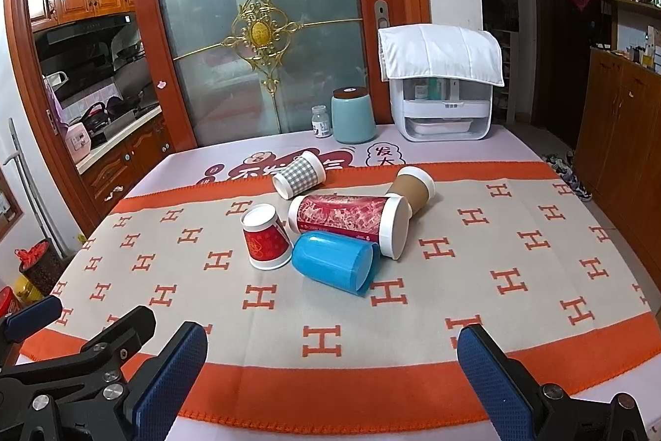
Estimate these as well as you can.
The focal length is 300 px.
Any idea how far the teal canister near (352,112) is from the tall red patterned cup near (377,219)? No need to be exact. 17in
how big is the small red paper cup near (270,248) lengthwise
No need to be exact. 4in
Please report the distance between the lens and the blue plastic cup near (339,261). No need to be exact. 15in
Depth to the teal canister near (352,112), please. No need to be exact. 28in
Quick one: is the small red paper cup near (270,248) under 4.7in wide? yes
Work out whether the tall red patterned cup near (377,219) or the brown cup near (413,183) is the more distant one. the brown cup
